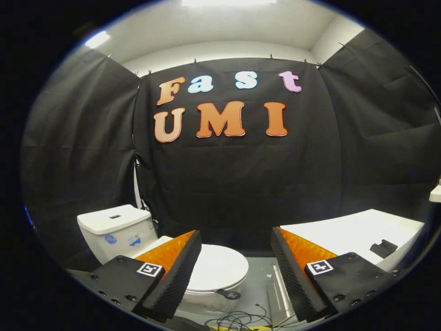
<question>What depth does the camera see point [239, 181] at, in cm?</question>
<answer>The camera is 113.8 centimeters from point [239, 181].</answer>
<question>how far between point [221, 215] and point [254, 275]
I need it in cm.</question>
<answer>Approximately 61.8 centimeters.</answer>
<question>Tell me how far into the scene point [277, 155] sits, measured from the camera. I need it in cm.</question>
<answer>107.4 centimeters or so.</answer>
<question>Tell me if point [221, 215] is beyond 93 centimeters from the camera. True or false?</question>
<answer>True</answer>
